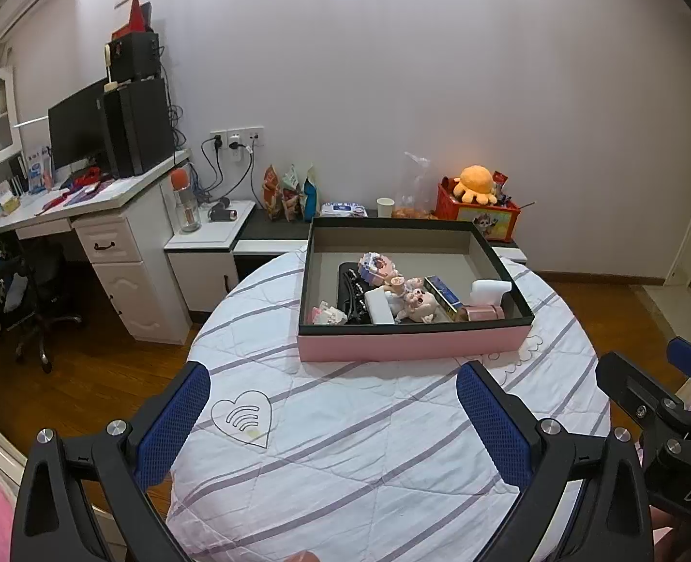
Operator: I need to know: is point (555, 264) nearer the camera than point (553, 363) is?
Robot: no
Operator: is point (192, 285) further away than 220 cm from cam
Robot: no
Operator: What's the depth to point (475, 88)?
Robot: 97.3 cm
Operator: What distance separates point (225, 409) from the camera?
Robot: 27.2 cm
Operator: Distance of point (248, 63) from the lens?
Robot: 92.7 cm
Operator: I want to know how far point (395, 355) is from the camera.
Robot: 32.9 cm
